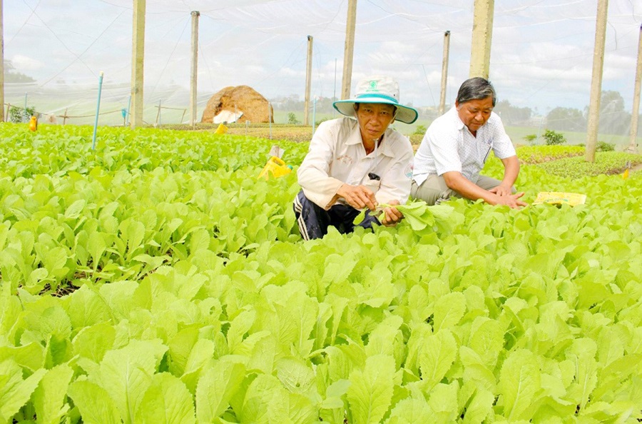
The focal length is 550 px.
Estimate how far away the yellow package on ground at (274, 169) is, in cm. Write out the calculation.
Endpoints: (262, 169), (291, 169)
True span ≈ 30.4 cm
Span in pixels = 291 − 262 = 29 px
Depth = focal length × true span ÷ span in pixels = 550 × 30.4 ÷ 29 = 576.6 cm
